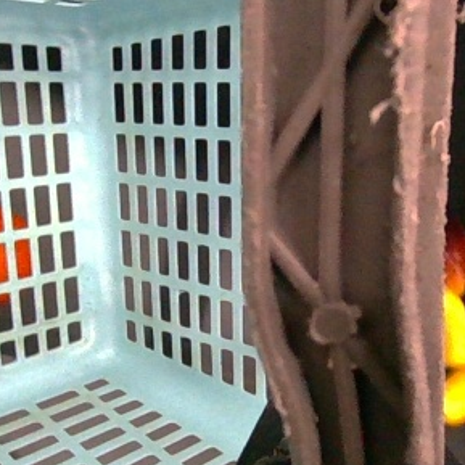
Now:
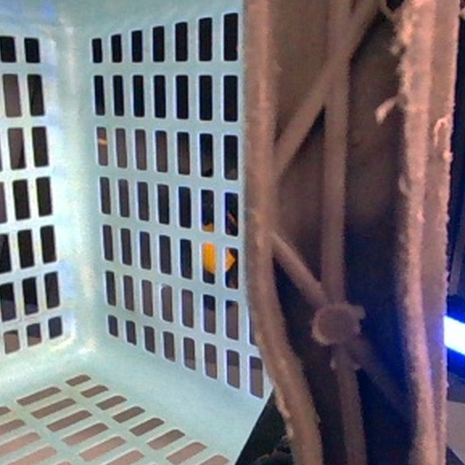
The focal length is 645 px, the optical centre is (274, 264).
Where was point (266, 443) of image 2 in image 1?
on the gripper
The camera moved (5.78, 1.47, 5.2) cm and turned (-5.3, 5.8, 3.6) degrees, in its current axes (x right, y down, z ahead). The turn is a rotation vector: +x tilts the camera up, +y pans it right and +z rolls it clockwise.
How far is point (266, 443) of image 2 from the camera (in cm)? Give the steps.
Same point in image 1: it moves with the camera, so can't triangulate
Depth ≈ 8.4 cm
